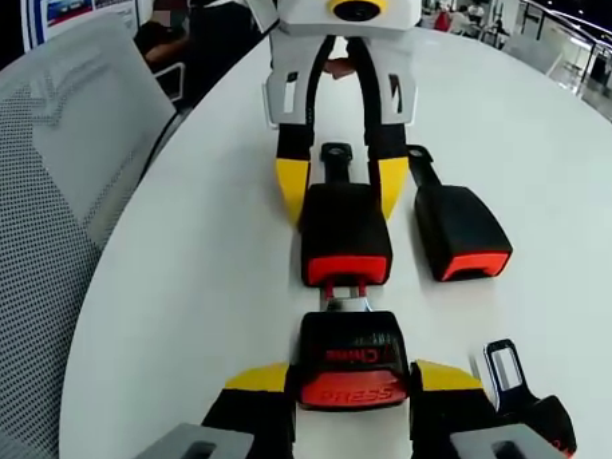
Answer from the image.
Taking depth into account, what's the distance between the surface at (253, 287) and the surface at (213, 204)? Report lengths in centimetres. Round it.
About 9 centimetres.
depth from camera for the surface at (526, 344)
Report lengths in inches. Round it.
About 5 inches.
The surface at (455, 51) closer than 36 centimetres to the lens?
No.
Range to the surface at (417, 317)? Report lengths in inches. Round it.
About 6 inches.
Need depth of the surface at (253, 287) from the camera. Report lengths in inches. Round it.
About 7 inches.
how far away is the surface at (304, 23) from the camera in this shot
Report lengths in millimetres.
About 121 millimetres.
